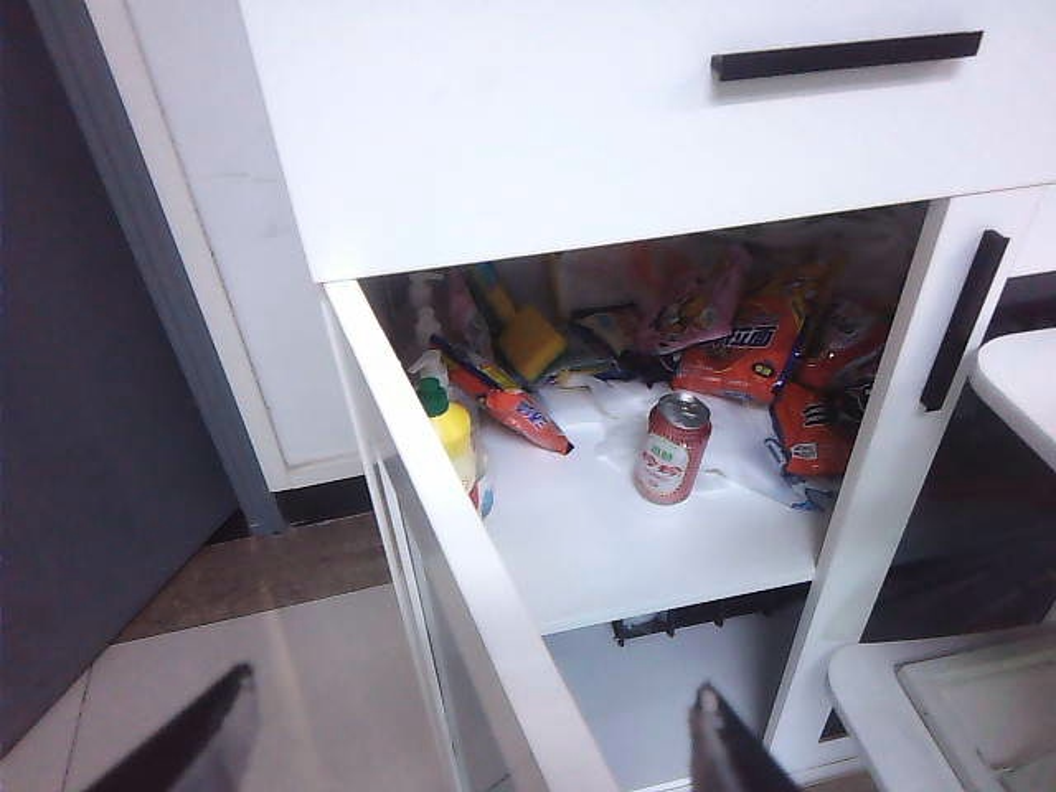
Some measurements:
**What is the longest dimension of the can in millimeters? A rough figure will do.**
about 124 mm

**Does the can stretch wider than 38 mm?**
yes

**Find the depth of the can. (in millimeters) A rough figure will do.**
about 745 mm

